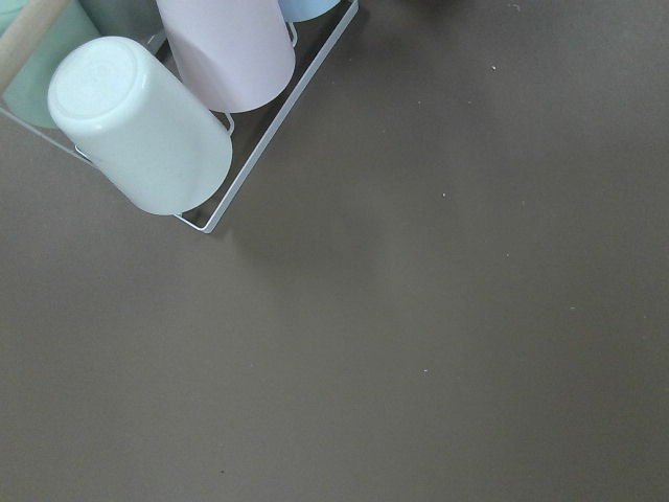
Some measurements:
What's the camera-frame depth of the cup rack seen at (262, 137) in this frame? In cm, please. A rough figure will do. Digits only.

38

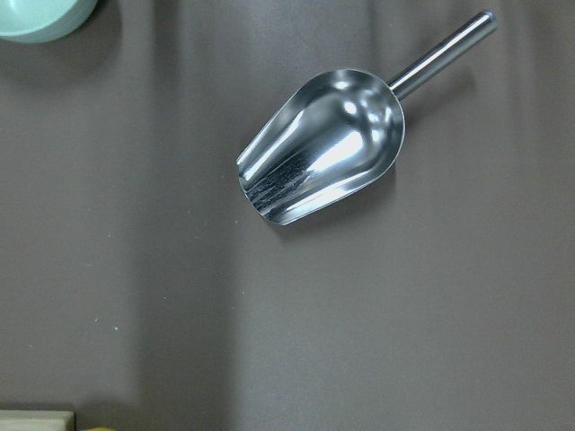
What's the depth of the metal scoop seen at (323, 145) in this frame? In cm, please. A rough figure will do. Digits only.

34

